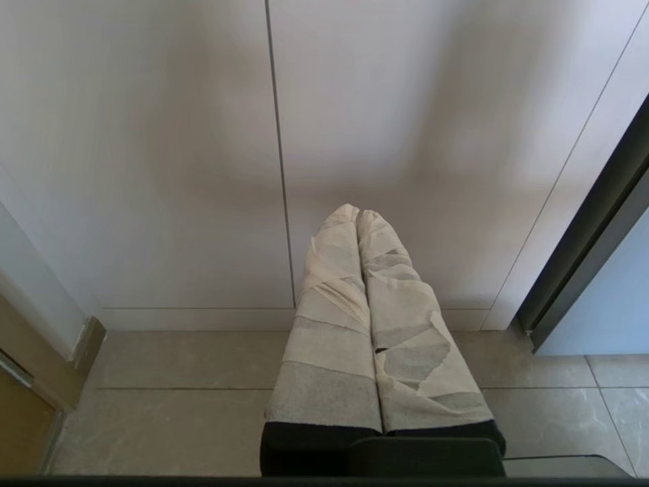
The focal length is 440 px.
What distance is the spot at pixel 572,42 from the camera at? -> 58.1 cm
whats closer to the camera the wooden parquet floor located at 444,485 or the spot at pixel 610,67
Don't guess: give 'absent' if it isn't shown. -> absent
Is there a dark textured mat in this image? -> nope
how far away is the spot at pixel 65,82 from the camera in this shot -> 60.0 cm
